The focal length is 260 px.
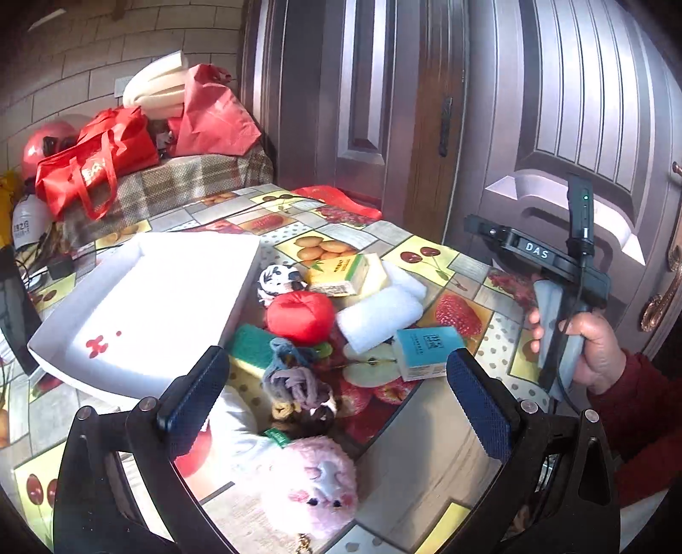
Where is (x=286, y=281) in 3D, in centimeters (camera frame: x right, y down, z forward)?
(-5.5, 0.2, 28.4)

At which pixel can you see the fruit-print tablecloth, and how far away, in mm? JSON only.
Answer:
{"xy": [430, 251], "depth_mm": 474}

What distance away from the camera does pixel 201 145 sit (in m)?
0.65

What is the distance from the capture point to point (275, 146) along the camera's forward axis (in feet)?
2.71

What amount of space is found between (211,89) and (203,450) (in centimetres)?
87.3

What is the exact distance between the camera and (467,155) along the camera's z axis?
564 millimetres

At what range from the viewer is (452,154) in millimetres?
490

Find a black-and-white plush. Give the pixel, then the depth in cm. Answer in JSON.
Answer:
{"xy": [276, 281], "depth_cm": 28.8}

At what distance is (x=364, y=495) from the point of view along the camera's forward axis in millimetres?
151

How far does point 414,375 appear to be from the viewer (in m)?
0.23

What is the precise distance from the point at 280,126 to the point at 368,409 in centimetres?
88.2

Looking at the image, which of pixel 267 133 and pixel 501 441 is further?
pixel 267 133

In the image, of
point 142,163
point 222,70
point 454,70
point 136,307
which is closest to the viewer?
point 136,307

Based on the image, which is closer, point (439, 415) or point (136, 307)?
point (439, 415)

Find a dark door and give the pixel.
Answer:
(554, 106)

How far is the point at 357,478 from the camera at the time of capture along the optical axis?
16.4 cm

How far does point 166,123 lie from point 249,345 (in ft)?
2.90

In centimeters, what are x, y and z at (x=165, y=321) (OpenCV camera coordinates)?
(-21.9, 5.5, 28.0)

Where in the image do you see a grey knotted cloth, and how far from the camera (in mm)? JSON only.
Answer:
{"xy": [292, 379], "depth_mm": 191}

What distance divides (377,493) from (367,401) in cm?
9.2

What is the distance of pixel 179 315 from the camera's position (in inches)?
11.48

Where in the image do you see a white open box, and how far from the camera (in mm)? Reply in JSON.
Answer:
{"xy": [140, 307], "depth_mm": 293}

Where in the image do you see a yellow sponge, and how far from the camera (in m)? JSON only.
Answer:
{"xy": [374, 272], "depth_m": 0.333}
